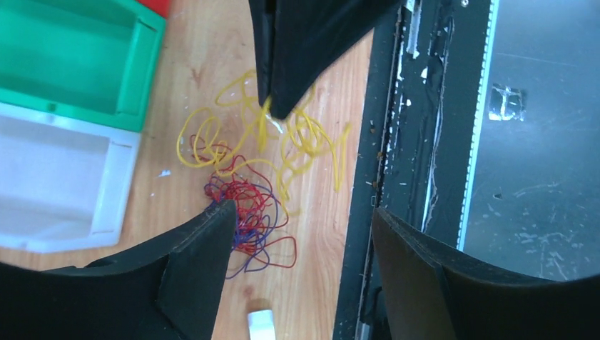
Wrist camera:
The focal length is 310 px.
**Would you say point column 227, row 220 lies more than 20 centimetres from where the camera is?**
no

**Am I right that point column 541, row 308 is closer to the camera than point column 550, row 222, or not?**
yes

**Which is closer to the camera if you compare point column 91, row 96 and point column 279, row 18?**
point column 279, row 18

**From the camera, how far is point column 187, row 303 in cm?**
9.3

**Calculate the distance from point column 541, row 308 to point column 279, row 18. In cm, please.**
10.5

